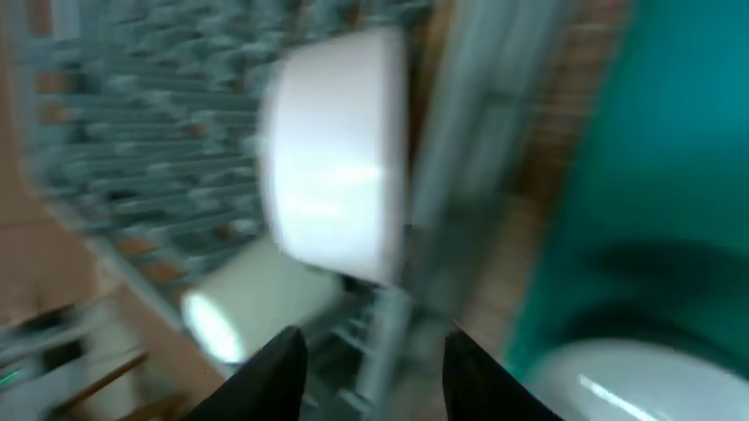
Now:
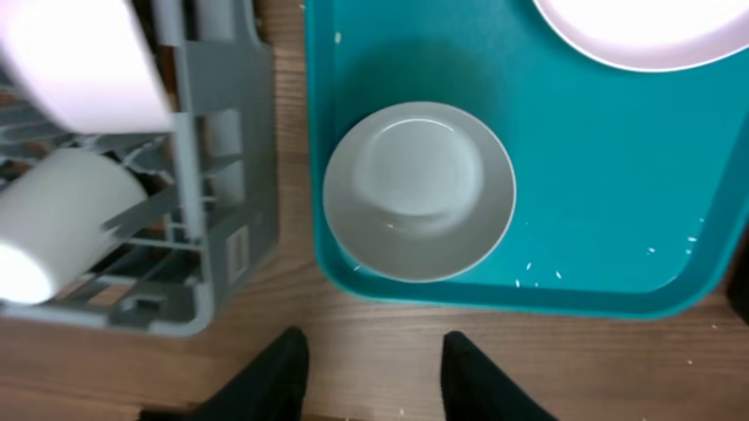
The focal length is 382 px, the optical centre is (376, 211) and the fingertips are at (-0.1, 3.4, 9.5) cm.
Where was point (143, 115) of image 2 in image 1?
[371, 276]
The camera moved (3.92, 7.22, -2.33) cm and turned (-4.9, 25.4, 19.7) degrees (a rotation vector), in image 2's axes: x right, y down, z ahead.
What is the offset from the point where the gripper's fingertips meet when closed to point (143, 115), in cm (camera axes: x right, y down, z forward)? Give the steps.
Same point in image 1: (371, 276)
Lens distortion: small
Corrected for the turn = (371, 276) rotated by (4.9, -25.4, -19.7) degrees = (213, 276)
Parallax in y = 276 − 115 = 161 px
Pixels from centre = 276 − 211 = 65 px
Depth = (focal length × move down − pixels from centre × move ahead) / parallax = (382 × 7.22 − 65 × (-2.33)) / 161 = (2758.04 − (-151.45)) / 161 = 2909.49 / 161 = 18.1 cm
Right of the camera ≈ -11.2 cm
Down from the camera ≈ -4.6 cm
From the fingertips = (right, down, depth) − fingertips = (-11.2, -4.6, 18.1) − (-0.1, 3.4, 9.5) = (-11.1, -8.0, 8.6) cm
If I closed now, would that point be between the fingertips? no
